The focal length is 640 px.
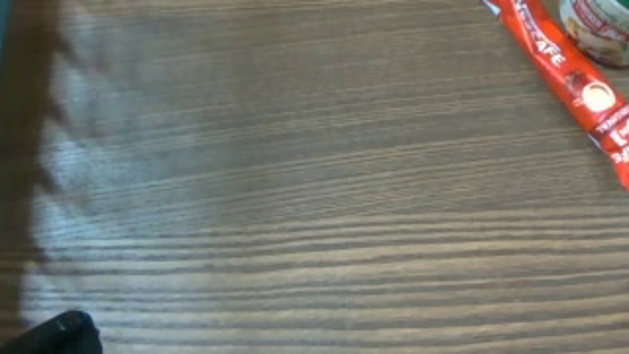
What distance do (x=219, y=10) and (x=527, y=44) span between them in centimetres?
17.2

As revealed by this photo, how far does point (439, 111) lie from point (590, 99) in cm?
7.9

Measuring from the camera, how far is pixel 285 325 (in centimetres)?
31.8

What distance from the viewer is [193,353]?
12.63 inches

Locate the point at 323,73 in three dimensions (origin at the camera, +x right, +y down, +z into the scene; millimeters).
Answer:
(6, -56, 345)

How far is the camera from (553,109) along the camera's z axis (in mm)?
325

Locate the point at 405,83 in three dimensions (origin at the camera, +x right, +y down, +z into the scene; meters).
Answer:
(0.050, -0.050, 0.338)

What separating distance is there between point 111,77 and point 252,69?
2.98 inches

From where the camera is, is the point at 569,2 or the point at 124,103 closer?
the point at 569,2

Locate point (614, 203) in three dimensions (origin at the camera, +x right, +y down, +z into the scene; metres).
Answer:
(0.153, 0.014, 0.310)

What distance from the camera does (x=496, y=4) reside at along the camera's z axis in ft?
1.103

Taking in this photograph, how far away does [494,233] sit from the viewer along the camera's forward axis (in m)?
0.315

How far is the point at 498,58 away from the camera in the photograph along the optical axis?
0.335m

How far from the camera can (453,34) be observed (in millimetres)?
342

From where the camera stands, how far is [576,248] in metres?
0.308

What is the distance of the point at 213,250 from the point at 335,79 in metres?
0.107

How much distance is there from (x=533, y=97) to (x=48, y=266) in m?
0.260

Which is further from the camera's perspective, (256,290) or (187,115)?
(187,115)

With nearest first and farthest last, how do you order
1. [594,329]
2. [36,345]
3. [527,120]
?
[36,345]
[594,329]
[527,120]

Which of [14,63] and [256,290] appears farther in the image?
[14,63]

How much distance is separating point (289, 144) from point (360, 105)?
0.139 feet

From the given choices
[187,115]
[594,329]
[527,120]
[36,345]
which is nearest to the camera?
[36,345]

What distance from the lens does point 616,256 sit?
0.999 feet
